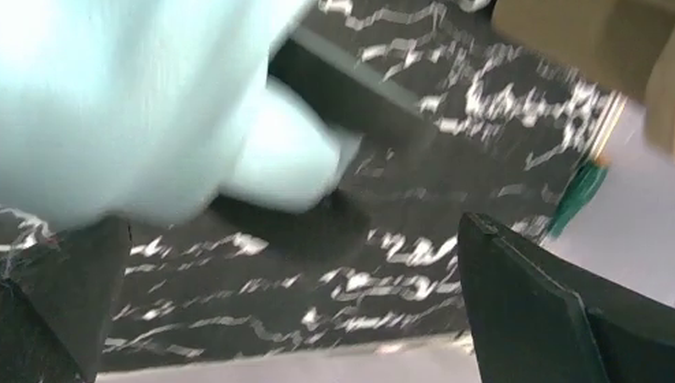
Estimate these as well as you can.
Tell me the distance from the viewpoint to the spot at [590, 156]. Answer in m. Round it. ~0.55 meters
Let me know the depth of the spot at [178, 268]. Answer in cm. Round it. ~40 centimeters
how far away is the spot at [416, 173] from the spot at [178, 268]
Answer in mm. ~189 millimeters
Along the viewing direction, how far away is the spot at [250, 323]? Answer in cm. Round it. ~46 centimeters
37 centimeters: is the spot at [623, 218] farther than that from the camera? yes
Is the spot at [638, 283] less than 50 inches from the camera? yes
